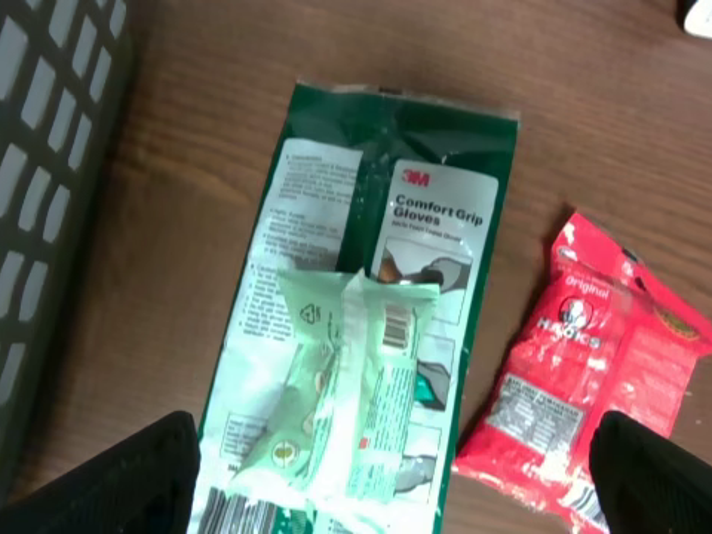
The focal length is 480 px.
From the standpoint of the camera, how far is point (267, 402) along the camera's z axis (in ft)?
0.84

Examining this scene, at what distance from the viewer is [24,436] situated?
0.853 ft

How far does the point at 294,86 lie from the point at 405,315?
0.17m

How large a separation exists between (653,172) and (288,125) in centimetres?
24.4

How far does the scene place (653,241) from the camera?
0.993ft

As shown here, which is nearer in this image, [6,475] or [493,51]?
[6,475]

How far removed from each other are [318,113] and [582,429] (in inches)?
9.16

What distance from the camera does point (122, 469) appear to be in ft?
0.25

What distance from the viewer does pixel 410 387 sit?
0.781 feet

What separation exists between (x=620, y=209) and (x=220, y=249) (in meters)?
0.26

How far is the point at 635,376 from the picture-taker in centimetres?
24.3

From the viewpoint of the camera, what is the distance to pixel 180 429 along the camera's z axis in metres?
0.10

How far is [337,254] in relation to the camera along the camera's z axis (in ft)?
0.89

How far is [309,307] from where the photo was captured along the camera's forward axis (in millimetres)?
233

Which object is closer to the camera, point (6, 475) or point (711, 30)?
point (6, 475)

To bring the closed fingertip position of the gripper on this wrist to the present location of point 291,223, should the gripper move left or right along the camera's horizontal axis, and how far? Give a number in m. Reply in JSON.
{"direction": "left", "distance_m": 0.042}

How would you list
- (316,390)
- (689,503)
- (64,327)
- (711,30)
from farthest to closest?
(711,30)
(64,327)
(316,390)
(689,503)

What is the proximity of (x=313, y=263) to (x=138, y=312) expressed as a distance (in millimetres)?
100

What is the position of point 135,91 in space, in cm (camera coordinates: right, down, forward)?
(-13.2, -10.6, 29.8)

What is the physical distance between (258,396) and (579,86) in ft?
0.95

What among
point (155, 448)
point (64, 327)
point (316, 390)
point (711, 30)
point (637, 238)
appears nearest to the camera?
point (155, 448)

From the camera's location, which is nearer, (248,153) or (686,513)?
(686,513)

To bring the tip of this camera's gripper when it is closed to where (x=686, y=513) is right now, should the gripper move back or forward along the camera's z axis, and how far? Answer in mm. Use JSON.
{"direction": "back", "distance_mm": 31}

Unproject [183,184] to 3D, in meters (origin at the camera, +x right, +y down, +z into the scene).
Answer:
(-0.100, -0.048, 0.289)

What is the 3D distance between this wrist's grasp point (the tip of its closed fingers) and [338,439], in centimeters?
13.2

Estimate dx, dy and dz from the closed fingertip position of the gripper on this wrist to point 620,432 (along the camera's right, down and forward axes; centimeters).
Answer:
(4.1, -0.4, -1.3)

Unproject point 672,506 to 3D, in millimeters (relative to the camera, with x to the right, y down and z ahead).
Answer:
(47, 35, 67)
